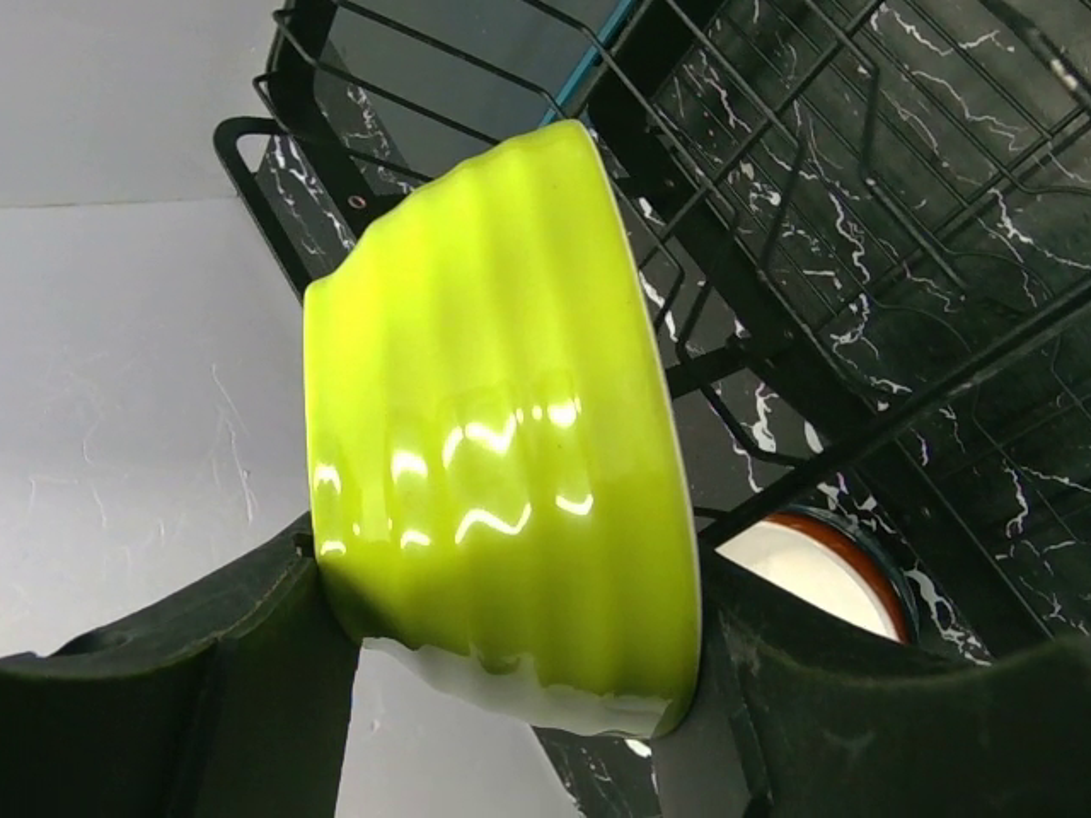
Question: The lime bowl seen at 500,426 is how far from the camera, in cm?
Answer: Roughly 9.3 cm.

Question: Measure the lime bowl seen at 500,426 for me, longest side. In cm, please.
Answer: That's around 8.3 cm.

